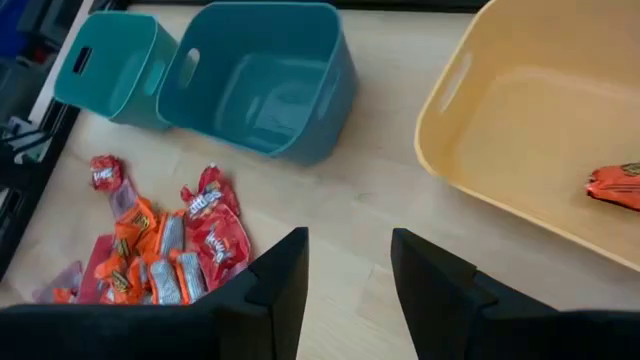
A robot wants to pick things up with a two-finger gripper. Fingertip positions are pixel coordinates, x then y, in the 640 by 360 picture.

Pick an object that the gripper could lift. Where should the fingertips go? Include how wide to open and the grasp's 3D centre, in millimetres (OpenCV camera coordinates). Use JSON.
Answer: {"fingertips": [[106, 200], [114, 146]], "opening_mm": 87, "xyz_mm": [-325, -15, 493]}

